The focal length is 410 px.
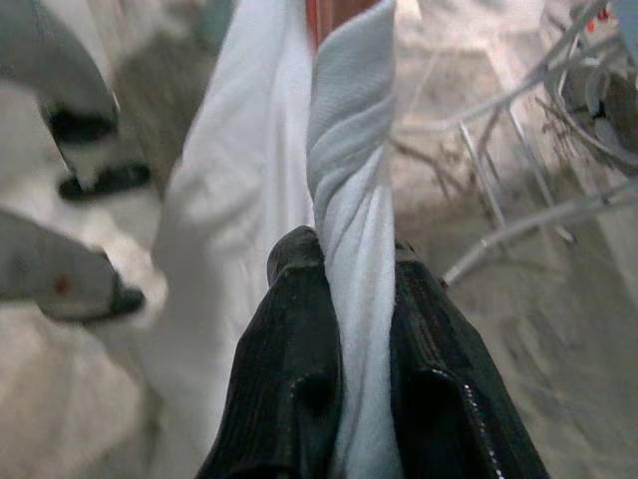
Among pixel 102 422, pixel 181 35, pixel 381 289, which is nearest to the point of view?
pixel 381 289

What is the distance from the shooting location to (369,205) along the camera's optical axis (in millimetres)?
68

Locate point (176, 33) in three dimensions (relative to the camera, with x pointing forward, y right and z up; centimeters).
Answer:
(104.7, -36.9, 52.4)

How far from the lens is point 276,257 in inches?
3.04

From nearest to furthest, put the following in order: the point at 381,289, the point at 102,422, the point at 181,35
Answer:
1. the point at 381,289
2. the point at 102,422
3. the point at 181,35

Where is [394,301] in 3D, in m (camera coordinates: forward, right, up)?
(0.063, 0.012, -0.010)

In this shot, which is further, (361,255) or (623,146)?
(623,146)

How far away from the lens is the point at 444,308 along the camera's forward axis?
0.062 m

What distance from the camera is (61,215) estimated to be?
0.874 meters

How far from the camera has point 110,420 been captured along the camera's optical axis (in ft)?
2.705

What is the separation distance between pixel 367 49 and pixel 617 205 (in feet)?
3.560

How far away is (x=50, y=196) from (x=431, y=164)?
39.22 inches

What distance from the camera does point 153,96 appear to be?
988 millimetres

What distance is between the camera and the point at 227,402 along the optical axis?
5.4 cm

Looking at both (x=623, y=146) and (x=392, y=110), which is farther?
(x=623, y=146)

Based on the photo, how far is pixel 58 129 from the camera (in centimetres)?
50.1

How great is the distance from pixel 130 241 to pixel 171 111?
13.34 inches

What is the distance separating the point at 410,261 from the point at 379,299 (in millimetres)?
11

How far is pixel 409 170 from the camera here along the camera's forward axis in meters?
1.193

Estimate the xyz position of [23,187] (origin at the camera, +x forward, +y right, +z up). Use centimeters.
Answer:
(87.6, -64.0, 10.5)

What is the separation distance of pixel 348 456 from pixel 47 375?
3.172ft

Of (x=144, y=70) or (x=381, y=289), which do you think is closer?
(x=381, y=289)

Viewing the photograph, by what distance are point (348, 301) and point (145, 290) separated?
0.913 meters
